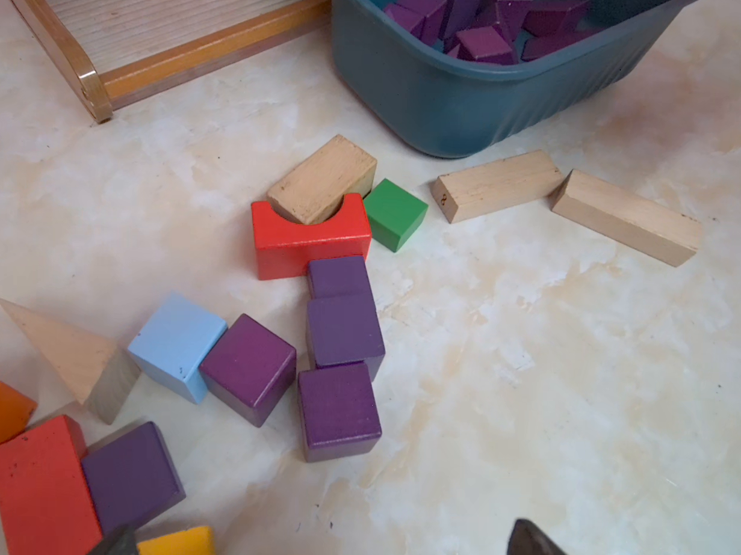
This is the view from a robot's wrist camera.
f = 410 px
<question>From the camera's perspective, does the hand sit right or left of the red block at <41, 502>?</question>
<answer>right</answer>
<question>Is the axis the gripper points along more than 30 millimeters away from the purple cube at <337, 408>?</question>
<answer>no</answer>
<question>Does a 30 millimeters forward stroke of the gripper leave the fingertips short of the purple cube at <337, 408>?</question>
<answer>yes</answer>
